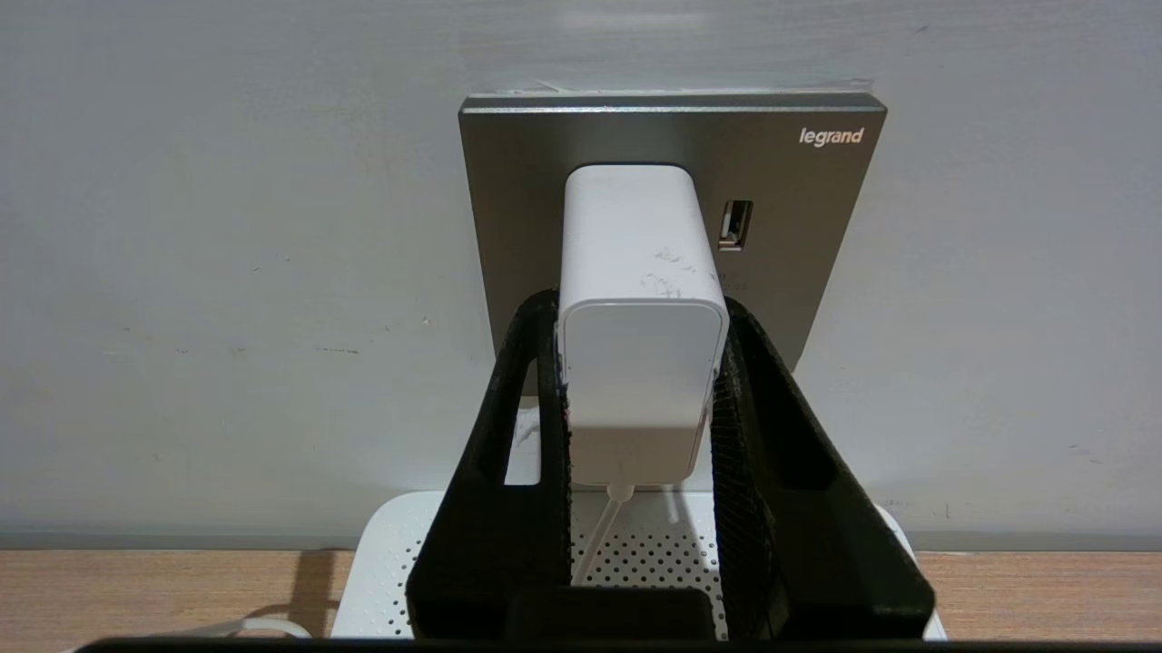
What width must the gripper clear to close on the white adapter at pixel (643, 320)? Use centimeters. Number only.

2.9

